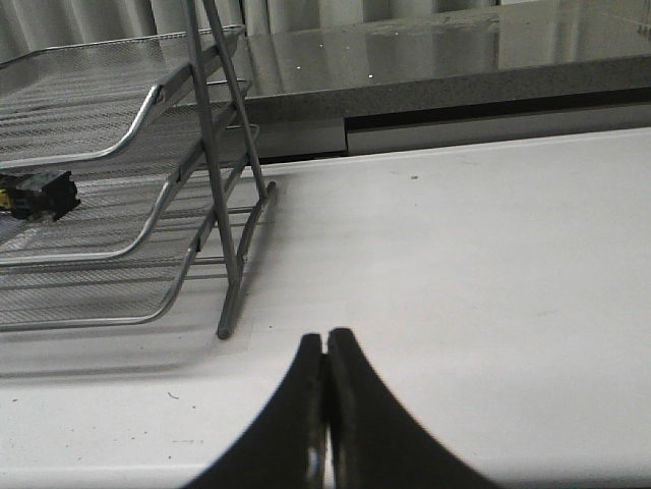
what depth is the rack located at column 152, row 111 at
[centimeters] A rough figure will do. 32cm
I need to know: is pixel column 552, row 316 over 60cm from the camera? No
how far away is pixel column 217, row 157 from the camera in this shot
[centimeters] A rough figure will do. 41cm
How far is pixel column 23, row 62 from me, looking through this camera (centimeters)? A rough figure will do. 57cm
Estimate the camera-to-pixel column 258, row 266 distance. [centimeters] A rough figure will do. 48cm
